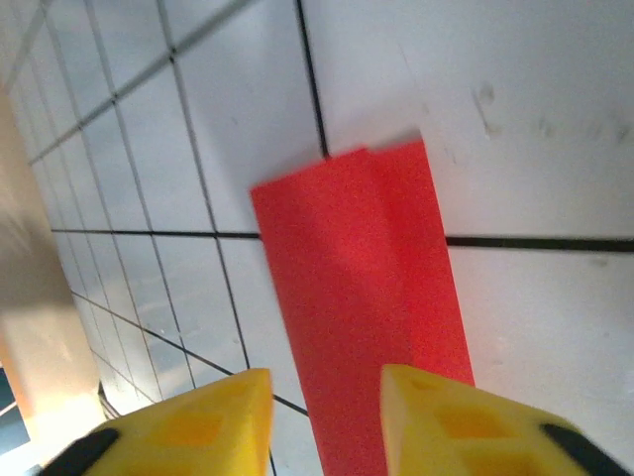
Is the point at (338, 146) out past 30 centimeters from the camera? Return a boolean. false
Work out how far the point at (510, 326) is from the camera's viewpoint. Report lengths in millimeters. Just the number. 117
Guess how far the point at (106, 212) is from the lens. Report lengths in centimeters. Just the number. 36.9
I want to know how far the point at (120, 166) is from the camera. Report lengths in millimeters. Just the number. 308
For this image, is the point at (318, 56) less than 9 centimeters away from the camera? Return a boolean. false
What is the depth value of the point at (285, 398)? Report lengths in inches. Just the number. 8.9
